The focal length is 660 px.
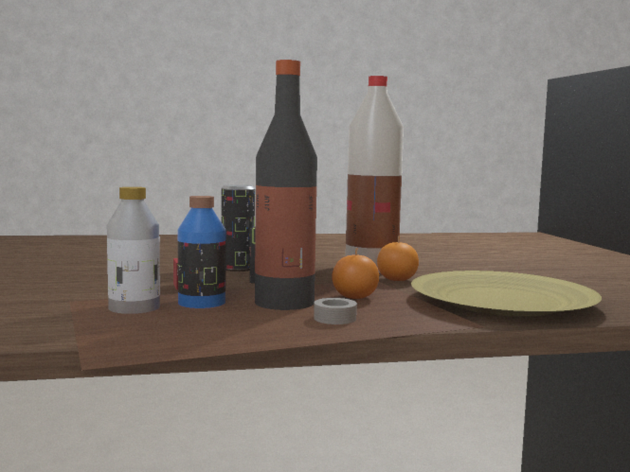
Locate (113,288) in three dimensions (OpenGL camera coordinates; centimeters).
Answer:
(-23.7, -6.1, -77.6)

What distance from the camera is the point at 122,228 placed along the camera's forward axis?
2.496 feet

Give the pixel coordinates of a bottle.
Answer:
(133,255)

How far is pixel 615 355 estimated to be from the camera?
4.349 feet

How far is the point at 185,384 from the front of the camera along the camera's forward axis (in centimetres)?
246.5

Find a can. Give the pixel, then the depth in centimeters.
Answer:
[238, 224], 102.4 centimeters

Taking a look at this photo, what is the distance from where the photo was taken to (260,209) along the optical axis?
0.804m

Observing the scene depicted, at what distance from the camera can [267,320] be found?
2.488ft

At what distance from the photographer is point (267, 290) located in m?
0.808

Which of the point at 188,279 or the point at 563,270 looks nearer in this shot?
the point at 188,279

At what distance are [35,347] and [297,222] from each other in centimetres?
31.7

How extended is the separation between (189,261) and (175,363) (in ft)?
0.553

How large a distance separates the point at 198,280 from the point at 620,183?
3.017 ft

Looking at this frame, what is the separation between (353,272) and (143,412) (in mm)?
1590

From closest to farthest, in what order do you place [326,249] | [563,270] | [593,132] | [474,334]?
[474,334] < [563,270] < [326,249] < [593,132]

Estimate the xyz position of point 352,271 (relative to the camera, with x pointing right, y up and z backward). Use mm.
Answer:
(48, -46, -843)

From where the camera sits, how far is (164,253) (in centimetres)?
118.6

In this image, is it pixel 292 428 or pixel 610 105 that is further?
pixel 292 428

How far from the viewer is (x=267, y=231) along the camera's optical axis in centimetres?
79.8
